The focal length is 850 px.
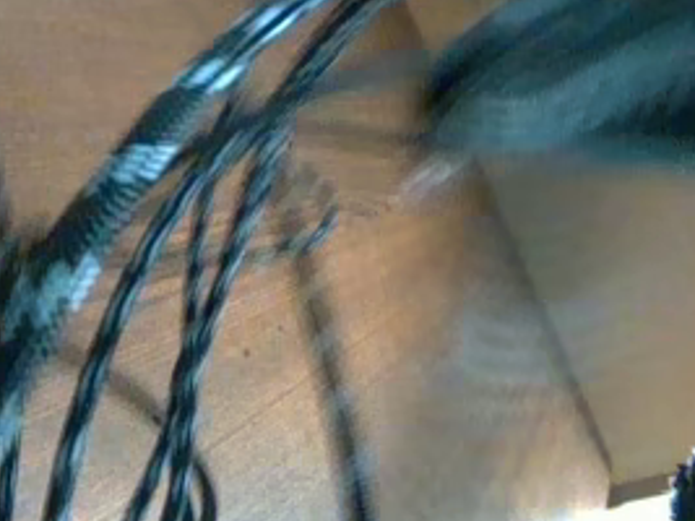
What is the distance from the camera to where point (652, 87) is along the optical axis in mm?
155

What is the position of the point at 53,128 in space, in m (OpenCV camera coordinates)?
(-0.128, -0.057, 0.356)

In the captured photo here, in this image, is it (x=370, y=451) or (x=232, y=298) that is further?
(x=370, y=451)

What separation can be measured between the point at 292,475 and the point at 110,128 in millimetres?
191

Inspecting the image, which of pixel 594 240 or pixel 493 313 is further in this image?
pixel 594 240

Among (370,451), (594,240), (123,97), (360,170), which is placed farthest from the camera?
(594,240)

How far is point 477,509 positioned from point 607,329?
45.7 centimetres

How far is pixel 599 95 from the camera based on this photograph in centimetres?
15.2

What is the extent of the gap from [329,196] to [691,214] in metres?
0.53

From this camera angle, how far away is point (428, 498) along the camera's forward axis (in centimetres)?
55.4

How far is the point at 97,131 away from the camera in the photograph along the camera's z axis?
38.4 cm

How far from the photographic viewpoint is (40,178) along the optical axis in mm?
339

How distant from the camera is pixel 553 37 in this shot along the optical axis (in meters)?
0.14

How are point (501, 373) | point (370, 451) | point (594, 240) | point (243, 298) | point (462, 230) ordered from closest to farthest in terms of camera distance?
point (243, 298) < point (370, 451) < point (501, 373) < point (462, 230) < point (594, 240)

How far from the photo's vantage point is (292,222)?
52.6 cm

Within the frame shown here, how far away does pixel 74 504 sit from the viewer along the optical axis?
29.7 cm

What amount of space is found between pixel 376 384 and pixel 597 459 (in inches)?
20.68

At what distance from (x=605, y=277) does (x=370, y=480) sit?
589 mm

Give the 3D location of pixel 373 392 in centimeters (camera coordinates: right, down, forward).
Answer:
(1.5, 8.0, 53.7)

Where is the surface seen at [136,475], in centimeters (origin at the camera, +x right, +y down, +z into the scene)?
(-8.2, 8.2, 33.1)

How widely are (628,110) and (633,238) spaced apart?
2.840ft

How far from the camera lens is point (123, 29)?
43.5 centimetres

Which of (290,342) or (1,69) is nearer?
(1,69)
